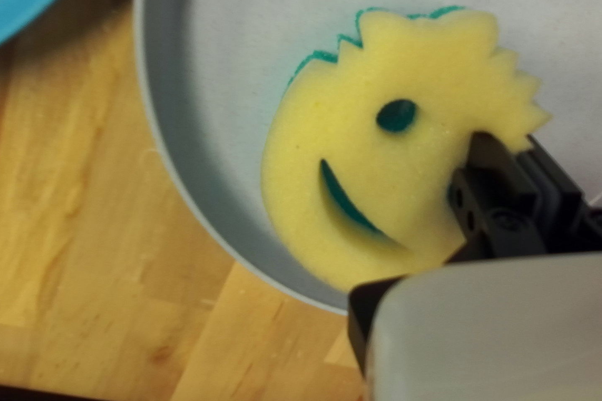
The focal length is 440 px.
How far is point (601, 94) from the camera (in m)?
0.198
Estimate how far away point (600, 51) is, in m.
0.188
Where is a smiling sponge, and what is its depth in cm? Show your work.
Pixel: (404, 132)
Endpoints: (304, 266), (480, 11)
Span in the image = √((480 − 304)² + (266 − 11)²) = 310 px
Physical span ≈ 10.1 cm
Distance = focal length × physical span ÷ span in the image = 440 × 10.1 ÷ 310 = 14.3 cm
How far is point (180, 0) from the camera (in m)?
0.151
